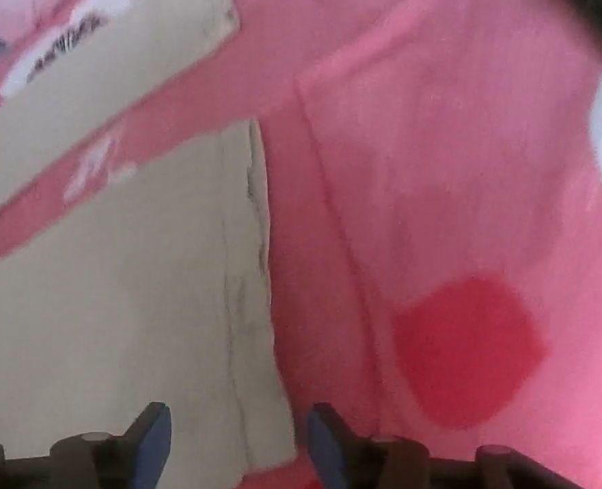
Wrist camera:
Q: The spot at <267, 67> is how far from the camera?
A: approx. 26.6 cm
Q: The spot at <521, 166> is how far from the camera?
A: approx. 17.1 cm
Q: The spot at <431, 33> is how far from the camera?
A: approx. 22.8 cm
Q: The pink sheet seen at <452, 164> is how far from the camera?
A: approx. 18.4 cm
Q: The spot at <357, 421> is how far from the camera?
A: approx. 15.1 cm
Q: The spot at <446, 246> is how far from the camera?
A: approx. 16.8 cm
